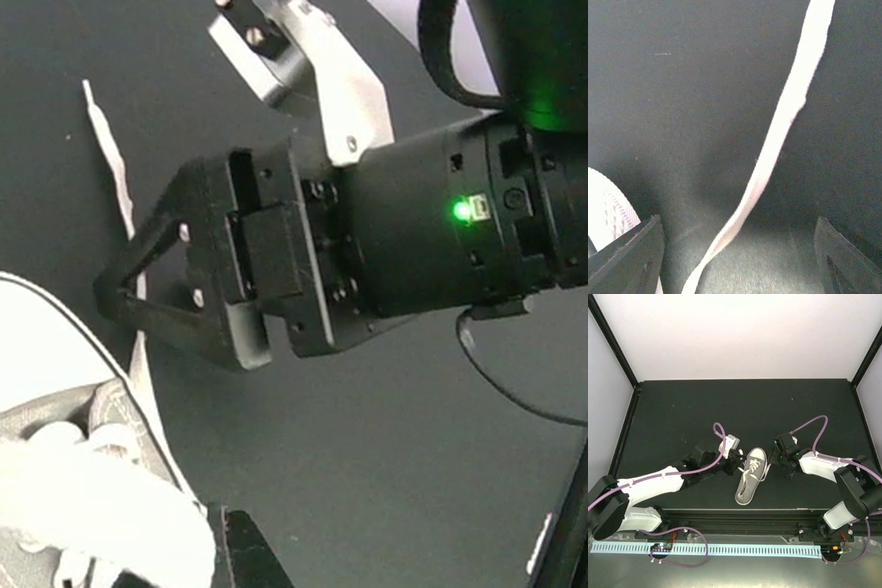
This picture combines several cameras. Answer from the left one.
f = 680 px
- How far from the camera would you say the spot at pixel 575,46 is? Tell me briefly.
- Estimated at 147 mm.
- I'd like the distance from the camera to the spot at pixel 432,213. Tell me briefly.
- Somewhere near 198 mm.
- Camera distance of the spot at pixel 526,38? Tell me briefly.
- Close to 151 mm.
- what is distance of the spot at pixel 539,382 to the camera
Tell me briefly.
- Its depth is about 428 mm.
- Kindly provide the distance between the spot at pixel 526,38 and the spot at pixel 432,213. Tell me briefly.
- About 58 mm apart.
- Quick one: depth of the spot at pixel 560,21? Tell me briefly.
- Around 144 mm.
